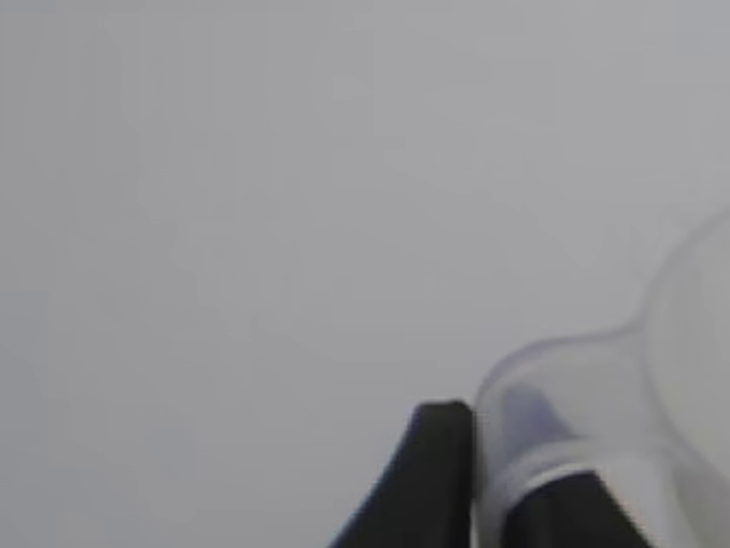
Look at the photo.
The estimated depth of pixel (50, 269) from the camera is forty-two centimetres.
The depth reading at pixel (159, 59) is forty-three centimetres.
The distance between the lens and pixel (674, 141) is forty-five centimetres.
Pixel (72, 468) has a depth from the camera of forty-two centimetres.
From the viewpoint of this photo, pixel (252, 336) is forty-two centimetres away.
